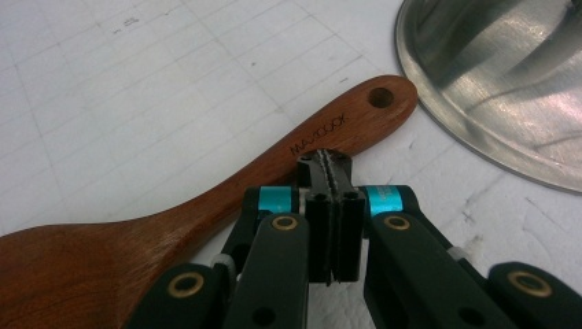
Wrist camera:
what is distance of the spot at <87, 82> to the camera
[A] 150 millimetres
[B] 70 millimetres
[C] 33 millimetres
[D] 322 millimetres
A
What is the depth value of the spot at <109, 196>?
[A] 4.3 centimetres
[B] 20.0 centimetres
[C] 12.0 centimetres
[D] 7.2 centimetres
C
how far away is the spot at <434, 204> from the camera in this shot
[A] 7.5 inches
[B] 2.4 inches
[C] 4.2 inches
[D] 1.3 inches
C
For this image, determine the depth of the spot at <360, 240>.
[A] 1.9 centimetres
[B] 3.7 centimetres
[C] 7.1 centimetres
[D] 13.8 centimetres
C
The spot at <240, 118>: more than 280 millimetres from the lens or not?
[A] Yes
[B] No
B
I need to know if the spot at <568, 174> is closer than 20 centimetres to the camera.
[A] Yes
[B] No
A
